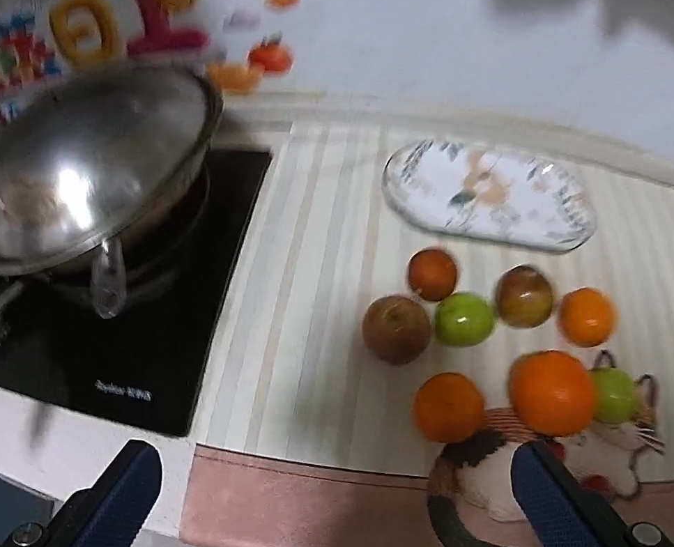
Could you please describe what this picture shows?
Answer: A kitchen counter is seen from above, with assorted round fruits and a floral plate on a striped covering, beside a covered metal pan on a black cooktop, and two dark gripper fingers at the bottom edge.
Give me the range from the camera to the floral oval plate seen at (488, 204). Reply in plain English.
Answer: Maybe 0.495 meters.
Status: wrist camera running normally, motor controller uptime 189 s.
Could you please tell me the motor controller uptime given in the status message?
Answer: 189 s
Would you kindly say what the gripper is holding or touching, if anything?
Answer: Nothing that can be seen
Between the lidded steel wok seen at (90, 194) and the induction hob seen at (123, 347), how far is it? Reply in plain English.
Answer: My estimate is 0.165 meters.
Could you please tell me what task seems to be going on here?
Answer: Possibly sorting or picking up fruit
